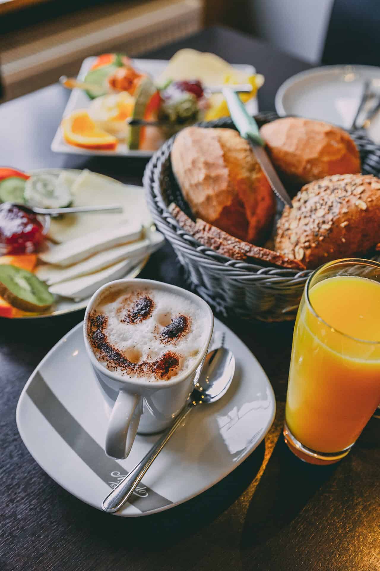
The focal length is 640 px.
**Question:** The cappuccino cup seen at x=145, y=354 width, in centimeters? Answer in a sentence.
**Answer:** The real-world width of the cappuccino cup seen at x=145, y=354 is close to 6.8 cm.

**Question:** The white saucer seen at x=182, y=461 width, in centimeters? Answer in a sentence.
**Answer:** The real-world width of the white saucer seen at x=182, y=461 is close to 15.1 cm.

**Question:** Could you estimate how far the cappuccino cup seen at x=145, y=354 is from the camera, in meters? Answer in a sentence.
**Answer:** The range from the camera to the cappuccino cup seen at x=145, y=354 is 0.369 m.

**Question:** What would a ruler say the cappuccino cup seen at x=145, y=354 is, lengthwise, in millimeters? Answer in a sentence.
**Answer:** The estimate for the length of the cappuccino cup seen at x=145, y=354 is 103 mm.

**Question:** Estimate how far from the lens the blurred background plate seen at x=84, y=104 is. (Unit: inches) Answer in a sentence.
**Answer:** The depth of the blurred background plate seen at x=84, y=104 is 28.8 in.

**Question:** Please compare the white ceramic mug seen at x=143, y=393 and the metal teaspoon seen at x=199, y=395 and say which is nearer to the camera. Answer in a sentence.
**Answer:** From the camera's viewpoint, the closer of the white ceramic mug seen at x=143, y=393 and the metal teaspoon seen at x=199, y=395 is the white ceramic mug.

